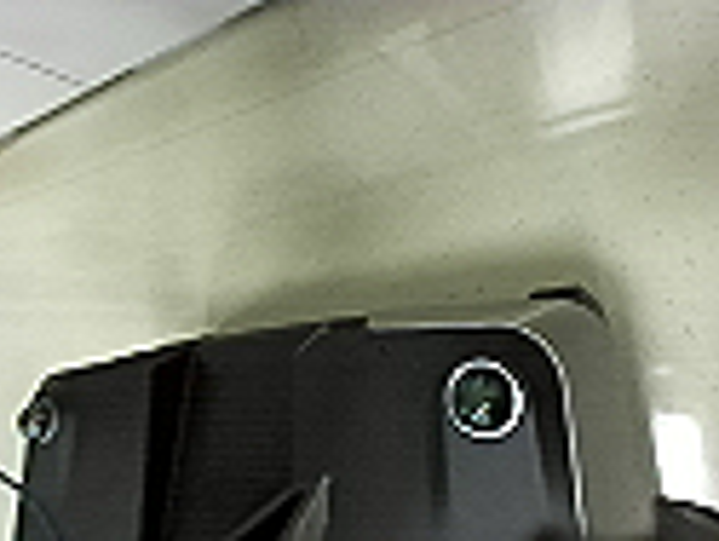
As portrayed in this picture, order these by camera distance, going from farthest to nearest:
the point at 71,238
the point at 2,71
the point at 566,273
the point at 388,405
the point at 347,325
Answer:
the point at 71,238 → the point at 2,71 → the point at 566,273 → the point at 347,325 → the point at 388,405

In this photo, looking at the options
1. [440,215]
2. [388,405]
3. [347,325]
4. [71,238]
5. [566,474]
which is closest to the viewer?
[566,474]

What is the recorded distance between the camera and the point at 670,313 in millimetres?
522

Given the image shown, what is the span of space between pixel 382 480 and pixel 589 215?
15.27 inches

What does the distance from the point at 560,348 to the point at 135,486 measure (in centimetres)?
43.6

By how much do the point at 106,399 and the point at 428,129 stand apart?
50.8 centimetres

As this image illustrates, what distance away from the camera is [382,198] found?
0.738m

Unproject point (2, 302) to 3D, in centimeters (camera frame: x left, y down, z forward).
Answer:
(82.2, 7.4, 128.6)

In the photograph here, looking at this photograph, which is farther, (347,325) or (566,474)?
(347,325)

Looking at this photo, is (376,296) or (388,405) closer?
(388,405)

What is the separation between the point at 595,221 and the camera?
575mm

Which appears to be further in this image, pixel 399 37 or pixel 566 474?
pixel 399 37

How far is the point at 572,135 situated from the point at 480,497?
447 mm

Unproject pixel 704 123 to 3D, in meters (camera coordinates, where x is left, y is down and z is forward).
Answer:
(-0.370, -0.158, 0.525)

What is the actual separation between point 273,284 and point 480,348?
53.1cm

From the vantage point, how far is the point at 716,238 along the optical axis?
1.662 feet

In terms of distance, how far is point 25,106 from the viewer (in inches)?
43.34

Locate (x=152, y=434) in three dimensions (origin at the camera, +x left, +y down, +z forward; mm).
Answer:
(209, 168, 552)

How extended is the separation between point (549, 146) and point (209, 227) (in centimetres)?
58.1

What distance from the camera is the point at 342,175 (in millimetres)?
778

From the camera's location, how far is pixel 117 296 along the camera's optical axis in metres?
1.048

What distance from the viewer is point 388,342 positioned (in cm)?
39.1

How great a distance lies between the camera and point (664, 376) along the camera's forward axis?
1.698 ft
